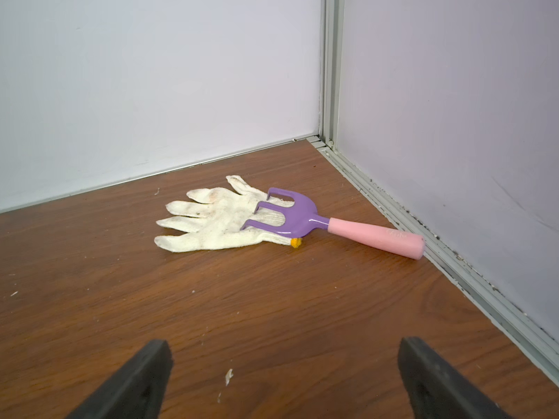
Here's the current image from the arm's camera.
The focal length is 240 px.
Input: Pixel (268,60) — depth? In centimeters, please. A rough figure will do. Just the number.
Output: 44
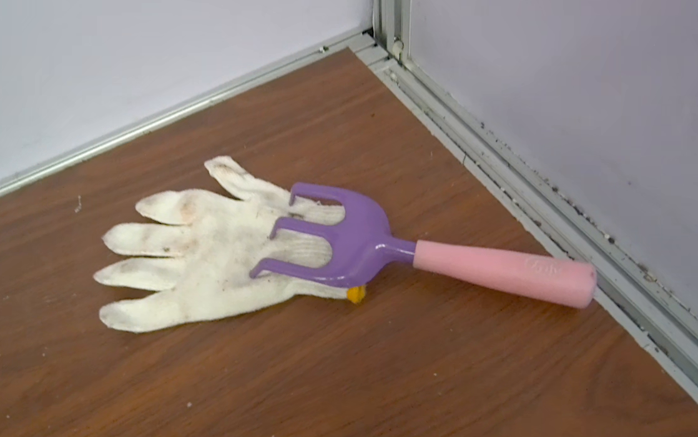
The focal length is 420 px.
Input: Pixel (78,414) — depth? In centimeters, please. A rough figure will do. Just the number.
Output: 24
